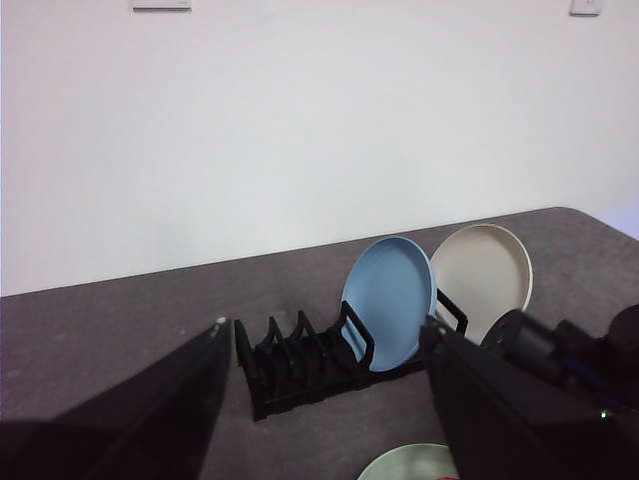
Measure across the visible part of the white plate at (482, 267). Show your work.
True span ~ 14.7 cm
Opposite edges: (450, 297), (527, 253)
Apparent span = sqrt((527 - 450)**2 + (297 - 253)**2) = 89 px
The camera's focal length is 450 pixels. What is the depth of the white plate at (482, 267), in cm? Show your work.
Depth = focal length * true span / apparent span = 450 * 14.7 / 89 = 74.3 cm
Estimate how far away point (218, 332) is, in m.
0.12
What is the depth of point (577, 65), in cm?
100.8
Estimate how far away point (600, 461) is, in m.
0.06
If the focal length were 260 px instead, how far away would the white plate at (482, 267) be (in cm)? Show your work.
Depth = focal length * true span / apparent span = 260 * 14.7 / 89 = 42.9 cm
